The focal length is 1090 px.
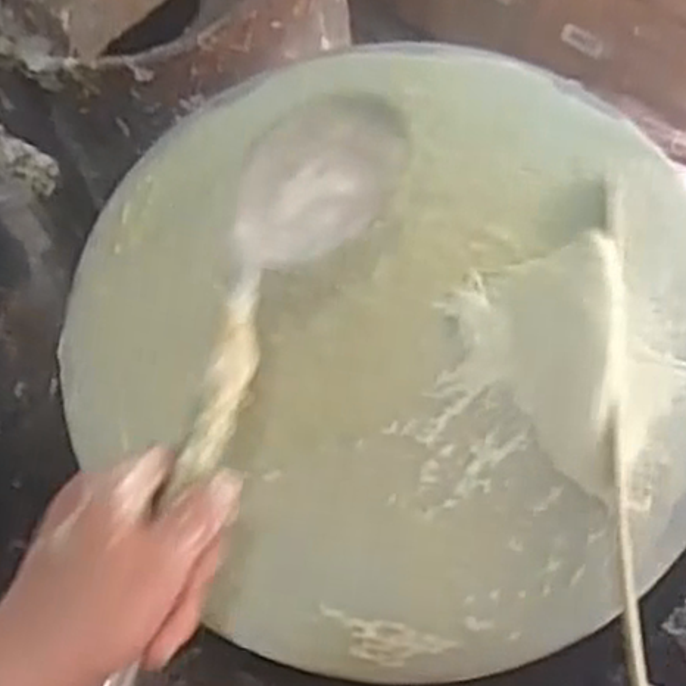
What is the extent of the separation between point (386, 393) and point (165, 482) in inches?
7.67

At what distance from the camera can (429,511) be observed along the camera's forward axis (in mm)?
599

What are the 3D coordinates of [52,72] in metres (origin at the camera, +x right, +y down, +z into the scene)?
(-0.219, -0.203, 0.867)

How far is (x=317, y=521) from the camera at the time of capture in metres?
0.60

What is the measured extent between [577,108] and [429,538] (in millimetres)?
287

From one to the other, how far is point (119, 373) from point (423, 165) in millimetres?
225

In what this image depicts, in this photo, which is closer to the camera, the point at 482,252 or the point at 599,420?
the point at 599,420

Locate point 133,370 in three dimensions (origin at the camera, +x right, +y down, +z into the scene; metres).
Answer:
(-0.120, 0.016, 0.640)

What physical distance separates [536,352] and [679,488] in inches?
4.49

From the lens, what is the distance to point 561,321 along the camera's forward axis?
23.46 inches

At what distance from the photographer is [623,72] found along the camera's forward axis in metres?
1.66

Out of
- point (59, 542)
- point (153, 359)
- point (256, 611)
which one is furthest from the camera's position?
point (153, 359)

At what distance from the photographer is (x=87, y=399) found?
639 millimetres

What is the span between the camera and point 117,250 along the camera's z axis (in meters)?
0.67

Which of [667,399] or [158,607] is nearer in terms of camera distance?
[158,607]

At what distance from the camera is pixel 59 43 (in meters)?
0.86

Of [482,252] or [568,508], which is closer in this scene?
[568,508]

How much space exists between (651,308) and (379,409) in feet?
0.58

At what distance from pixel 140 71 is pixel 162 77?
0.02m

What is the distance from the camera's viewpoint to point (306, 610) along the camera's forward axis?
0.58 metres

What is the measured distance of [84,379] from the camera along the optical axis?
64.3 centimetres

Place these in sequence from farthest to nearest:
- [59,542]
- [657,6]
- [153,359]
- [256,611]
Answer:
[657,6] > [153,359] > [256,611] > [59,542]

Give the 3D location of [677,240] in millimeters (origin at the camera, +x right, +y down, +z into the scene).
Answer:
(203, -62, 655)
